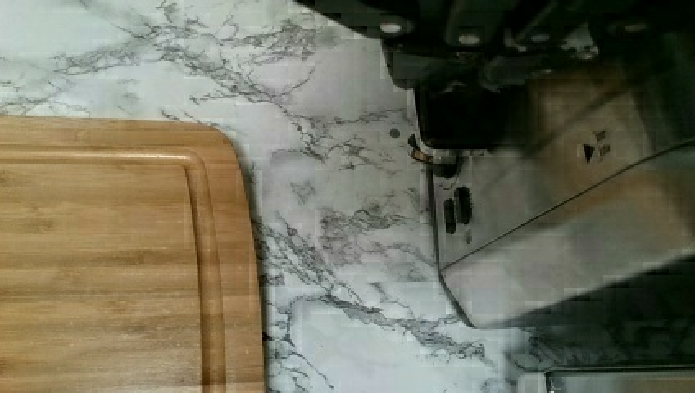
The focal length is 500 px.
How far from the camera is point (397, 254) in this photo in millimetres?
269

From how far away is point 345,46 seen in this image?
30.6 centimetres

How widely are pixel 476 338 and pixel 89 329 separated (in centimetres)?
18.1

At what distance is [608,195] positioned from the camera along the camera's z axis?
13.4cm

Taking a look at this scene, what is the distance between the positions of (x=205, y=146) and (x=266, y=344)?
0.101 metres

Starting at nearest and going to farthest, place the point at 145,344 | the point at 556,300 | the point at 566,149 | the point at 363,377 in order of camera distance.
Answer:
the point at 566,149 → the point at 556,300 → the point at 145,344 → the point at 363,377

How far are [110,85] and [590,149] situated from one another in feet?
0.792

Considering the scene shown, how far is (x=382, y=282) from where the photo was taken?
26.3 cm

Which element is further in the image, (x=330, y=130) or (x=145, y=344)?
(x=330, y=130)

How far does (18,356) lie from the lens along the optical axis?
206 millimetres

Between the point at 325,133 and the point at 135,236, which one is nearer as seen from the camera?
the point at 135,236

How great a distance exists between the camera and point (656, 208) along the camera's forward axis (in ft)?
0.413

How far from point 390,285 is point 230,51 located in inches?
6.33

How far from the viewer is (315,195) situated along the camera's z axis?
272 mm

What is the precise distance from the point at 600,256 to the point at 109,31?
0.891 ft

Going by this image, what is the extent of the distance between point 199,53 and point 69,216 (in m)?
0.115

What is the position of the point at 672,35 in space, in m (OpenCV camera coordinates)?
(0.073, -0.036, 0.117)

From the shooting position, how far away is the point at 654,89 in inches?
4.74

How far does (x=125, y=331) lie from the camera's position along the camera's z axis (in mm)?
216

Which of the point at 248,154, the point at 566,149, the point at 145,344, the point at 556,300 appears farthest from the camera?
the point at 248,154

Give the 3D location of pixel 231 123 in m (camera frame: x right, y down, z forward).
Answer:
(-0.068, -0.037, 0.277)

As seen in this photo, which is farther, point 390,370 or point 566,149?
point 390,370

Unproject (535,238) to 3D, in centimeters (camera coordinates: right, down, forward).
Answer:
(5.9, 1.5, 16.7)
